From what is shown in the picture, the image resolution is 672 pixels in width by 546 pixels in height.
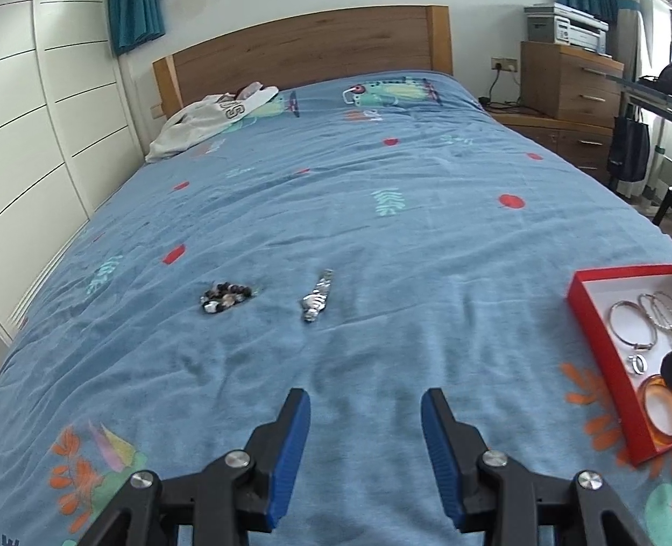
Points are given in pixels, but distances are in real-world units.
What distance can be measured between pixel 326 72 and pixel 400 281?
153.6 cm

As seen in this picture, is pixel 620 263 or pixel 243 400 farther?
pixel 620 263

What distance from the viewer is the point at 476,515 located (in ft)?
0.18

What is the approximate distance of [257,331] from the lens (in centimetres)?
33.3

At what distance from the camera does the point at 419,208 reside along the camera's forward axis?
0.48 meters

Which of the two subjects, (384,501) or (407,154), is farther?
(407,154)

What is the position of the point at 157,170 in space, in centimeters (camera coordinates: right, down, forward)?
(-65.7, -39.0, 104.9)

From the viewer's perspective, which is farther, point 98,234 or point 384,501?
point 98,234

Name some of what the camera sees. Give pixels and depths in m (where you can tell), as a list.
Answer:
- amber bangle [664, 411]
- silver watch [318, 296]: 0.358 m
- white garment [210, 118]: 1.221 m
- wooden headboard [306, 50]: 1.410 m
- red box [612, 359]: 0.207 m
- dark beaded bracelet [227, 296]

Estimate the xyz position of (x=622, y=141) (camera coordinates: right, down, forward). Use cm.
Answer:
(136.4, -71.3, 106.7)

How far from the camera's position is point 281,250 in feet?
1.44

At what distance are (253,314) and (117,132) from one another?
1.81 meters

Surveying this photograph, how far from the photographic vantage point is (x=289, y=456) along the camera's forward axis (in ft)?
0.27

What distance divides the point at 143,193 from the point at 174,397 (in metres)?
0.78

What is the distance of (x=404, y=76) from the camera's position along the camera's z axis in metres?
1.25

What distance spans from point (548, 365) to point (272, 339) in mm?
264

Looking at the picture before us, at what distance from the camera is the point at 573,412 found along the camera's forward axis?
0.20 metres

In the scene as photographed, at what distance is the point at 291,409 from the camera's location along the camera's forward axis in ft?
0.34
